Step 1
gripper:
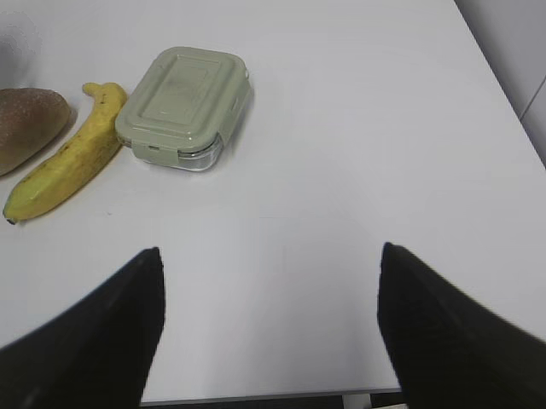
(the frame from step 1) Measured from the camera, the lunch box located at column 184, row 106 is 403 mm away.
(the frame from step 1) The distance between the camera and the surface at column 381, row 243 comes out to 374 mm.
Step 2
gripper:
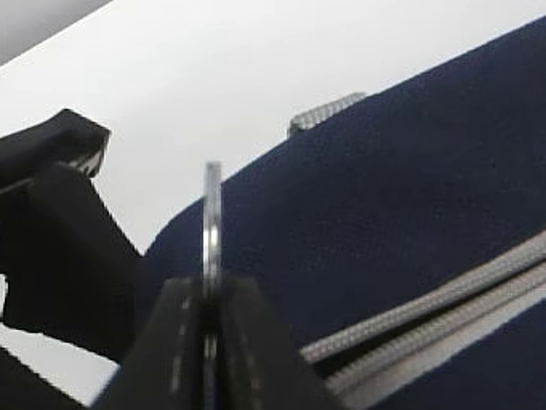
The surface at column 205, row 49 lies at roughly 693 mm from the camera.
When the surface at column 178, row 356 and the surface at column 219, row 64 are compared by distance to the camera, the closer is the surface at column 178, row 356.
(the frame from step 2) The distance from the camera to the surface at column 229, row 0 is 741 mm.
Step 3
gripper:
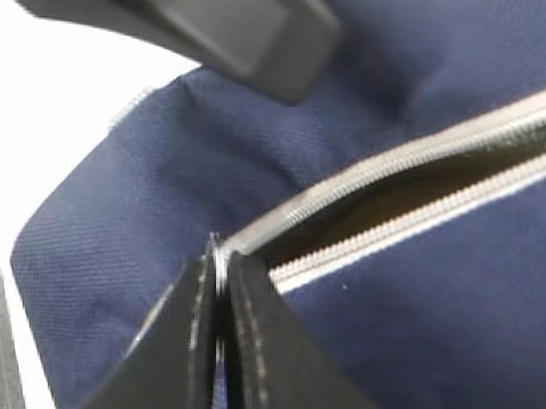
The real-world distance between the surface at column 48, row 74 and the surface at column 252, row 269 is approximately 452 mm.
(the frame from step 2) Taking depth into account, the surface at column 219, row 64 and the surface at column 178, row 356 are 592 mm apart.
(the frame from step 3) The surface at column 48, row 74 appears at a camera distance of 511 mm.
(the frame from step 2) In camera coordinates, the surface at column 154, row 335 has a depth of 97 mm.
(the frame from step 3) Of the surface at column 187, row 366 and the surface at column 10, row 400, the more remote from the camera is the surface at column 10, row 400.
